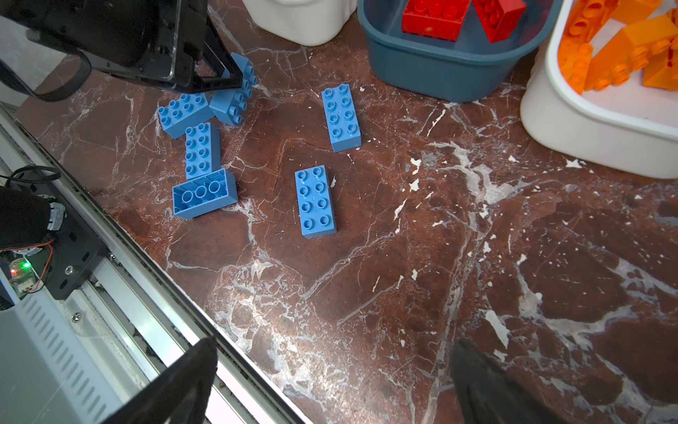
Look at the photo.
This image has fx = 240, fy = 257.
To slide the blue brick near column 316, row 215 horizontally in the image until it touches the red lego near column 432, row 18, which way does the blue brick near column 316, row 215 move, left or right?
right
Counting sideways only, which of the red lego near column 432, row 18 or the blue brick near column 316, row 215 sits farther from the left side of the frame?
the red lego
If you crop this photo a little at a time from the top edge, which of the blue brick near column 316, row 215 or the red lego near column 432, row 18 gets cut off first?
the red lego
